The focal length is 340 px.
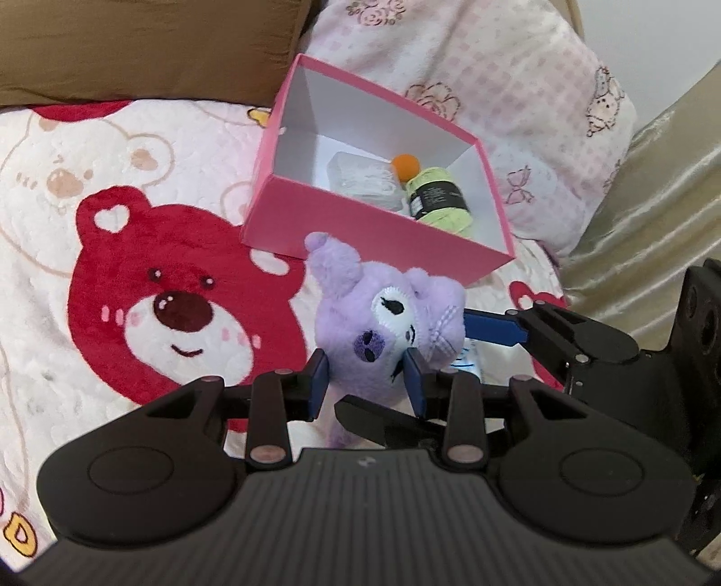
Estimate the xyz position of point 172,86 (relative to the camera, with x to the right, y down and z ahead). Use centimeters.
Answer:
(-23.0, -22.9, 30.9)

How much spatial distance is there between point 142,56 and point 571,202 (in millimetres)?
712

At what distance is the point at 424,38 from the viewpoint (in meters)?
0.348

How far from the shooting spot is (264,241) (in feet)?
1.005

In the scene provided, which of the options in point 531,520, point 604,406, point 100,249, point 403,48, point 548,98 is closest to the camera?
point 531,520

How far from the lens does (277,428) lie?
0.068 metres

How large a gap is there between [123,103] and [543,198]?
65.1cm

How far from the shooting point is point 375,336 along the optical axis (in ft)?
0.486

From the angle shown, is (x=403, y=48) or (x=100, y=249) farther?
(x=403, y=48)

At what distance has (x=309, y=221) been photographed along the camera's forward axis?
0.280 meters

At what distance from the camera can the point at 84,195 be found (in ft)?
0.779

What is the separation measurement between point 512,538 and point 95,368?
10.95 inches

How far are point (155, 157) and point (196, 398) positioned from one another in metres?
0.320

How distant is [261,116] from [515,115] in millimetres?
374

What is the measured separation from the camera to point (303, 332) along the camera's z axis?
0.308 metres

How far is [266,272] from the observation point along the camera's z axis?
313 mm

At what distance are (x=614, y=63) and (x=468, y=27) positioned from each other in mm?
444

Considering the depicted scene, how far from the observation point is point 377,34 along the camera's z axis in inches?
13.49

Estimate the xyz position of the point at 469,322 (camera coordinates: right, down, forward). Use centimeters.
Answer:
(6.3, 2.7, 19.4)

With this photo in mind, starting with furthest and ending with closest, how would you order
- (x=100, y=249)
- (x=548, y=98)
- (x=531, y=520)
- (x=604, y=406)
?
(x=548, y=98)
(x=100, y=249)
(x=604, y=406)
(x=531, y=520)

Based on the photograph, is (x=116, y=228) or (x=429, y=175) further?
(x=429, y=175)

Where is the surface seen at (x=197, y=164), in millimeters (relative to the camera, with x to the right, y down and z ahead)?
(-179, -122, 317)

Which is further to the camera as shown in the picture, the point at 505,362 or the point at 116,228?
the point at 505,362
